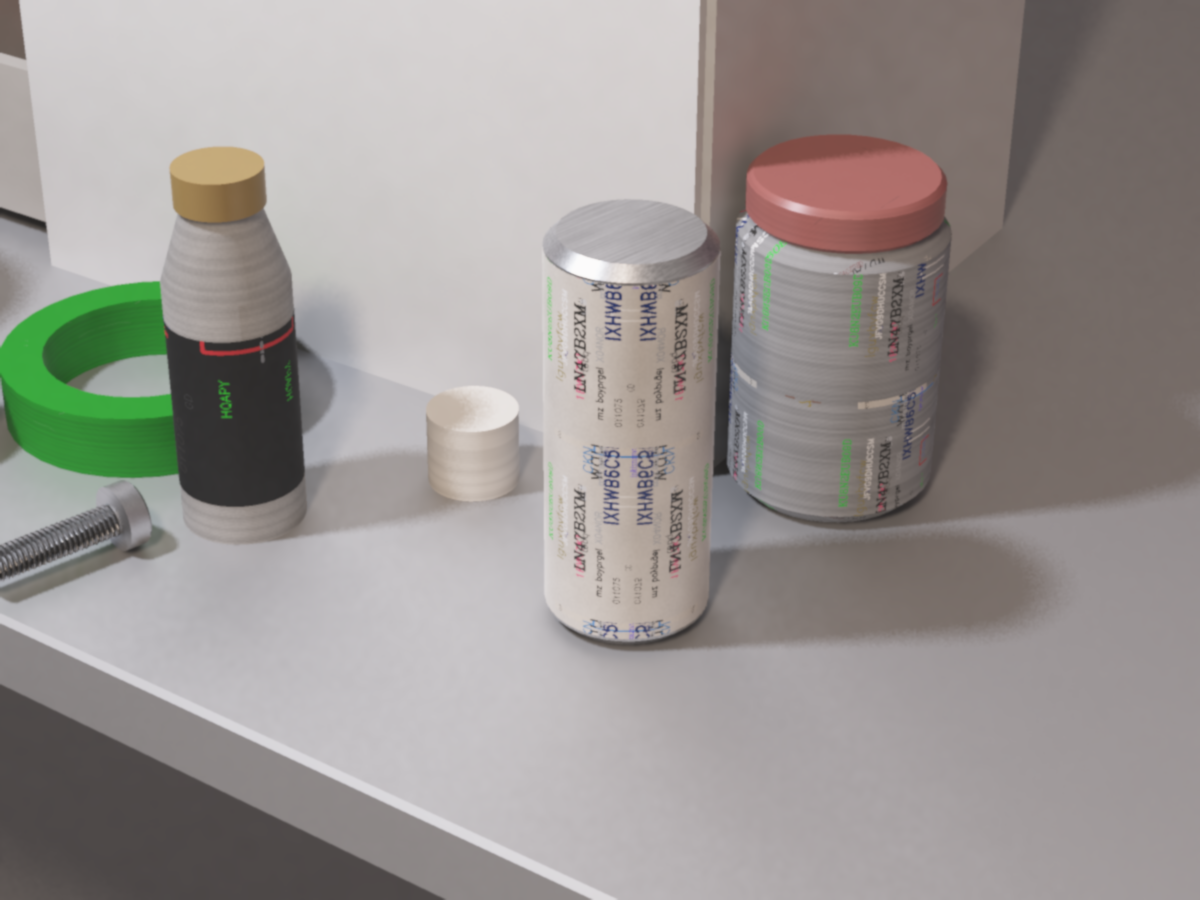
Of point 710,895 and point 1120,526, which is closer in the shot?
point 710,895

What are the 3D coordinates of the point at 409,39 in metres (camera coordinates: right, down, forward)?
(-0.066, -0.142, 0.837)

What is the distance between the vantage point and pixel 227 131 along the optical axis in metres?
0.91

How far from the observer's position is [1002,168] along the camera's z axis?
3.328 ft

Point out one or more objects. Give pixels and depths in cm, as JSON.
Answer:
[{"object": "bolt", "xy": [82, 531], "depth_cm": 79.7}, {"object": "jar", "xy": [837, 326], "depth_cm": 78.5}]

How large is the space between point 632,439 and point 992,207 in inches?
13.64

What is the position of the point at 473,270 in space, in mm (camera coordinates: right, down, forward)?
(-45, -64, 867)

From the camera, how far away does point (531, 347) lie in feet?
2.85

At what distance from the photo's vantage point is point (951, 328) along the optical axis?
3.131 feet

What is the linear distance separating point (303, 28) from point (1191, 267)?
15.15 inches

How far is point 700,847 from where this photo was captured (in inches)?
26.86

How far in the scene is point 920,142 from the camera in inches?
36.76

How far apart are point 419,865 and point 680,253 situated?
0.19 m

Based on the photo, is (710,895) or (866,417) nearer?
(710,895)

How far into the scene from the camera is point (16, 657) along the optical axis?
0.78m

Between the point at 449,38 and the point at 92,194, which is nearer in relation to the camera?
the point at 449,38

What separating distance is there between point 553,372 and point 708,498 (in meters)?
0.07

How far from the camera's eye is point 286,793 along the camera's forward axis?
728mm
